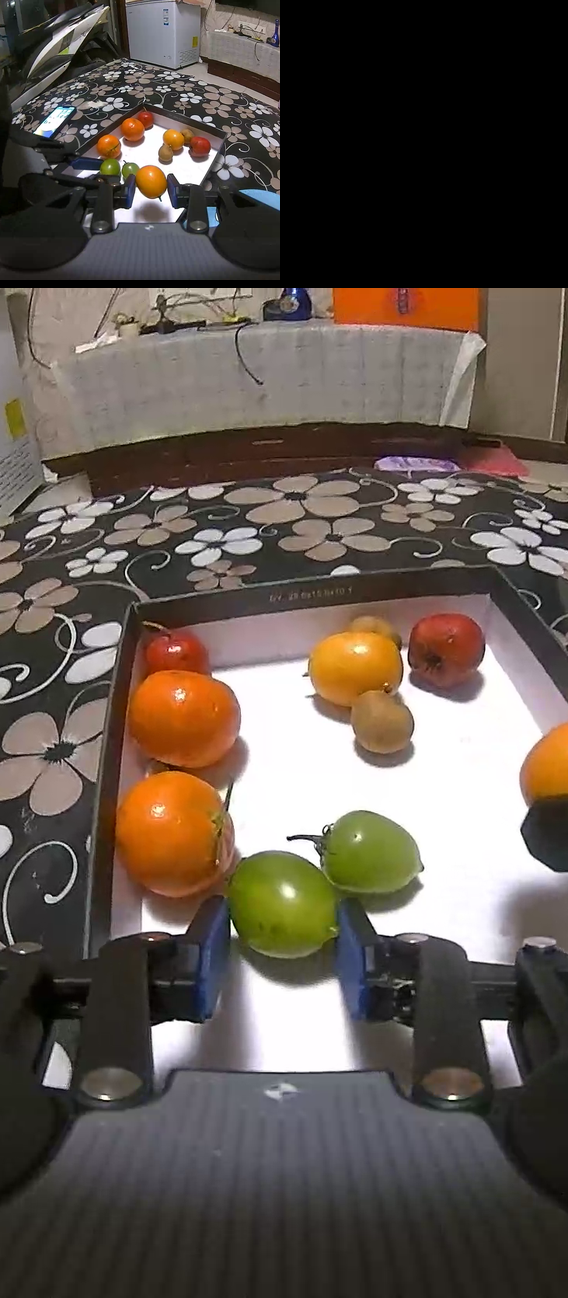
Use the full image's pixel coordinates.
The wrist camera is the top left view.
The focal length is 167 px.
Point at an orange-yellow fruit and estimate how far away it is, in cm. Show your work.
Location: (151, 182)
Edge pixels: (142, 167), (161, 195)
Size in the image = sqrt((161 - 142)**2 + (195 - 167)**2) = 34 px
True size ~ 3.0 cm
Distance from the camera = focal length * true size / size in the image = 167 * 3.0 / 34 = 14.7 cm
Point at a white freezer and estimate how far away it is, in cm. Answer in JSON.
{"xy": [163, 33], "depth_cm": 158.5}
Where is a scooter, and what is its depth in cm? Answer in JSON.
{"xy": [58, 44], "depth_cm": 83.1}
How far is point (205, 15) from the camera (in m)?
1.62
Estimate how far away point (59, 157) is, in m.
0.18
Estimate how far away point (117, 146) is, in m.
0.26
